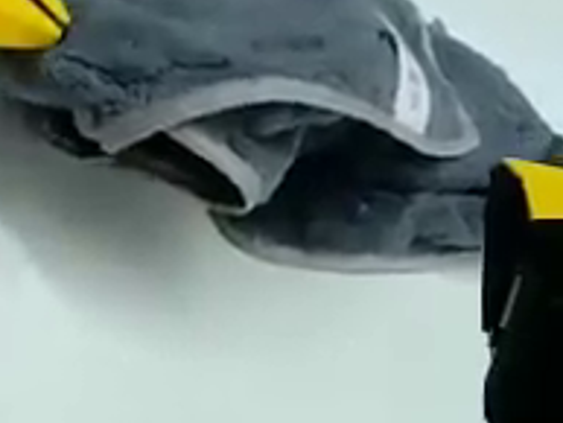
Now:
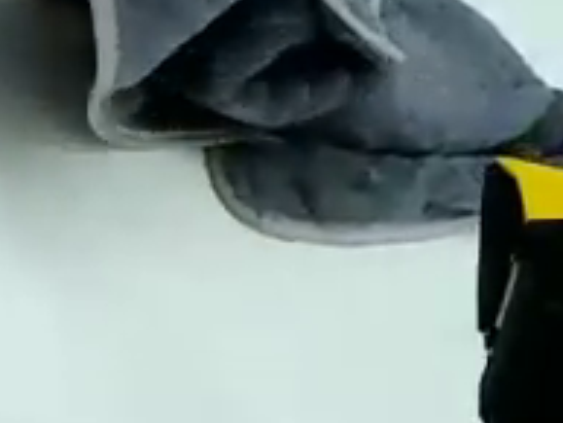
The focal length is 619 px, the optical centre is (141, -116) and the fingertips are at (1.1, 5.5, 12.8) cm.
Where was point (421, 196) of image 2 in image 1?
[409, 232]
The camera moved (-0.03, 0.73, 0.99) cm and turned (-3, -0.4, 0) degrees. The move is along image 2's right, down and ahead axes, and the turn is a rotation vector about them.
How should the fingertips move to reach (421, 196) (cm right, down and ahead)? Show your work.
Same point in image 1: (409, 232)
Lens distortion: too large to triangulate
Depth by eye ≈ 21.7 cm
Right of the camera ≈ 11.8 cm
Down from the camera ≈ 13.1 cm
Offset = (right, down, depth) - fingertips = (11.8, 13.1, 21.7) - (1.1, 5.5, 12.8) = (10.7, 7.6, 8.9) cm
Between the fingers? no
